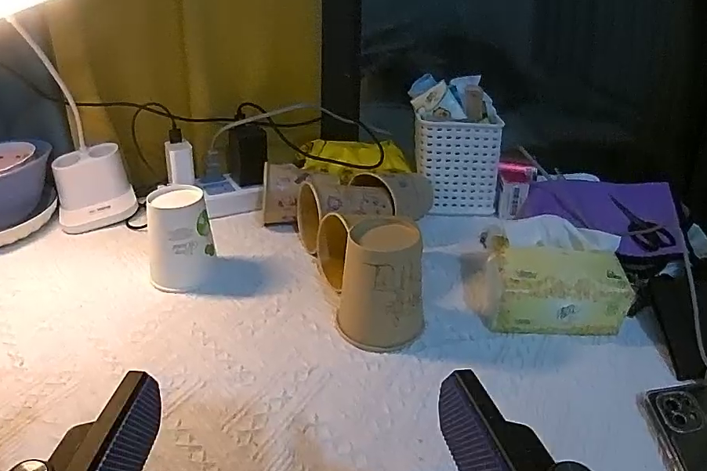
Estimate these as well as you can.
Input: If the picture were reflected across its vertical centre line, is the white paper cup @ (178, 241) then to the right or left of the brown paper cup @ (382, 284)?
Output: Right
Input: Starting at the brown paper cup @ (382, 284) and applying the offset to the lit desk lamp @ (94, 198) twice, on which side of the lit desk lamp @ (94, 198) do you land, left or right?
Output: Left
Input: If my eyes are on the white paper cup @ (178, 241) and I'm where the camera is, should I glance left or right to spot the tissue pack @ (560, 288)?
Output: Right
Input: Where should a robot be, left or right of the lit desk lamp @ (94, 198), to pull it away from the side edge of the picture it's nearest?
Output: Right
